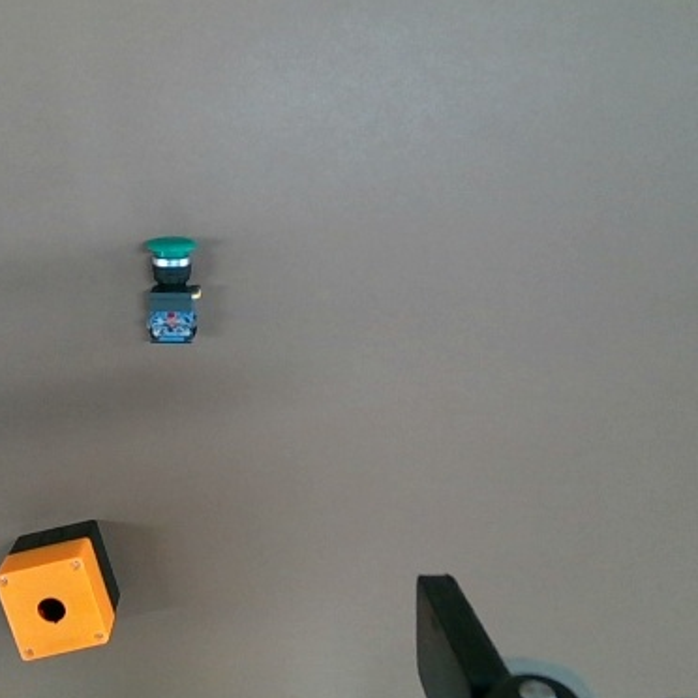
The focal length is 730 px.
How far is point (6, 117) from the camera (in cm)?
54.3
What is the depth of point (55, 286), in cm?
57.2
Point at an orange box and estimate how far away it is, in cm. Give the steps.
Location: (57, 590)
Edge pixels: (44, 532), (70, 649)
Size in the image = sqrt((70 - 44)**2 + (649 - 532)**2) = 120 px
Real size ~ 9.6 cm
Depth = focal length * real size / size in the image = 730 * 9.6 / 120 = 58.4 cm
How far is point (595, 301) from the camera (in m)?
0.58
